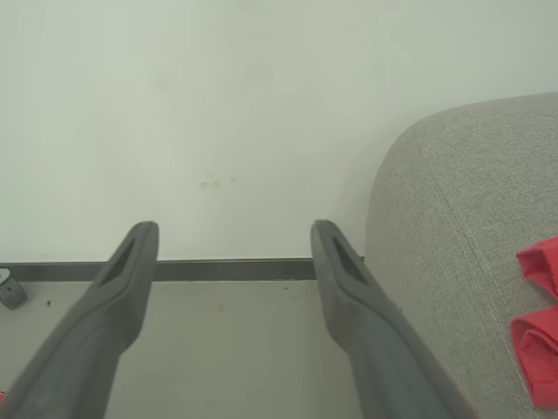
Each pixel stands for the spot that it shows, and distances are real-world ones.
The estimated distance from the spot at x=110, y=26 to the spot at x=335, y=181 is 14.3 inches.
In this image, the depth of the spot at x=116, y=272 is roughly 3.5 inches.
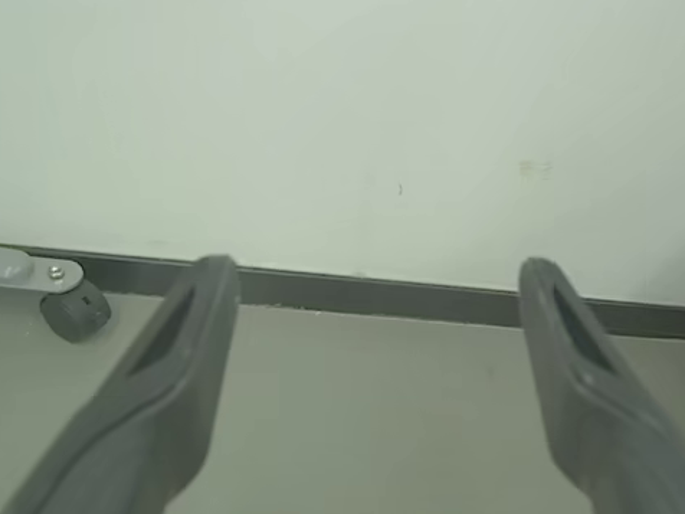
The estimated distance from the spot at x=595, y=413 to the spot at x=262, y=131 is 23.1 inches.
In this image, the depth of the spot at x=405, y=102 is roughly 25.0 inches.
